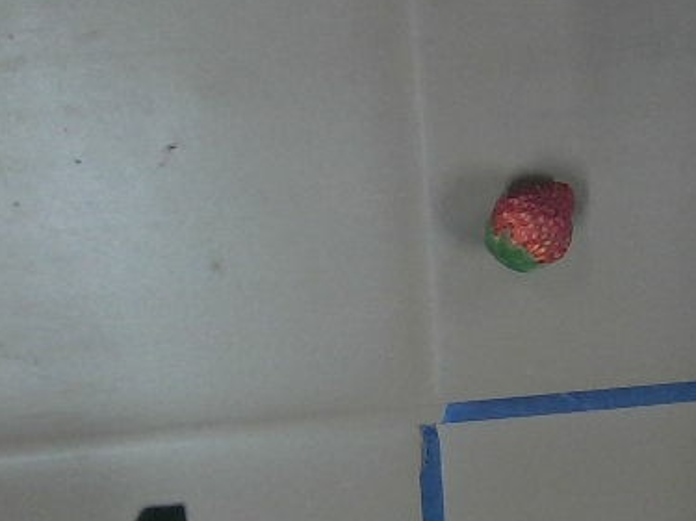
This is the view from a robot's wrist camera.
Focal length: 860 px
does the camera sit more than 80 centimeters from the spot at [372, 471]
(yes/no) No.
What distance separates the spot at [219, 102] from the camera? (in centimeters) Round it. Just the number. 32
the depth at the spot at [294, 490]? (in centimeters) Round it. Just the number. 38
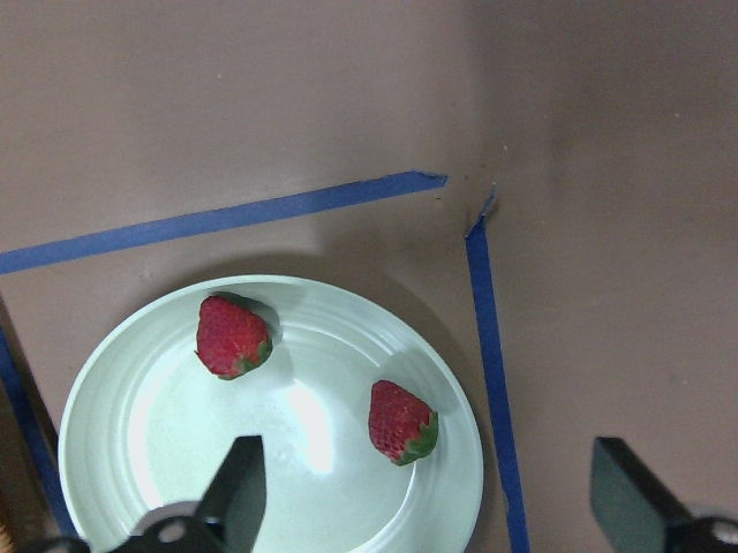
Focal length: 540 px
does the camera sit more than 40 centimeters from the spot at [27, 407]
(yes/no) No.
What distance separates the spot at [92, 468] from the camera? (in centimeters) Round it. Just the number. 26
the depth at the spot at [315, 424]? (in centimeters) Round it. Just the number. 27
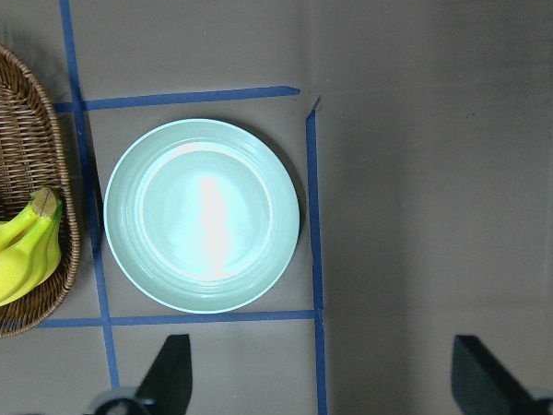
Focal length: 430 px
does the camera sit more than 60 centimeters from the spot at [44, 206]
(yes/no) No.
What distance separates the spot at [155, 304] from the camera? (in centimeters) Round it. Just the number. 48
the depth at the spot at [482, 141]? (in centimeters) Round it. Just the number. 43
